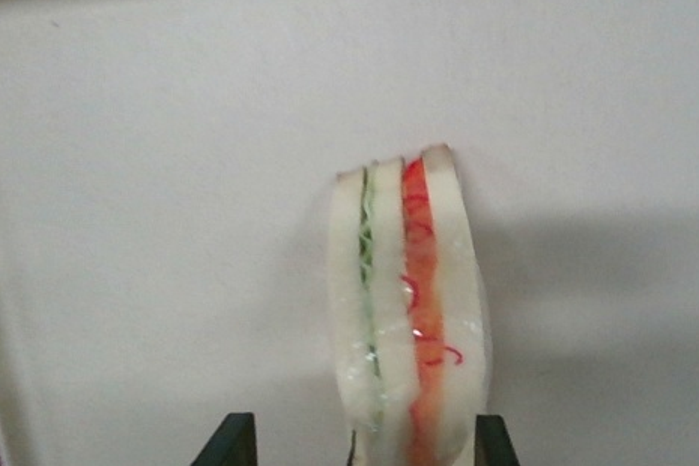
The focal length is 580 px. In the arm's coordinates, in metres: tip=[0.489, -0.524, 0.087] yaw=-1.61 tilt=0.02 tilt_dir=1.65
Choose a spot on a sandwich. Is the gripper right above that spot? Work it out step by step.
Sandwich: at (403, 366)
Going straight down, the gripper lands at: (372, 415)
Gap right in the picture ≈ 0.009 m
Gap up in the picture ≈ 0.014 m
Picture right, in the arm's axes = (cos(yaw), sin(yaw)) = (cos(-1.61), sin(-1.61)) = (-0.039, -0.999)
Picture up, in the arm's axes = (-sin(yaw), cos(yaw)) = (0.999, -0.039)
Move = gap right × picture right + gap up × picture up = 0.009 × (-0.039, -0.999) + 0.014 × (0.999, -0.039) = (0.014, -0.010) m
Goal = tip + move = (0.489, -0.524) + (0.014, -0.010) = (0.503, -0.534) m
Distance to move = √(0.014² + (-0.010)²) = 0.017 m
Lined up (within 0.02 m)? 0.017 < 0.02, so yes
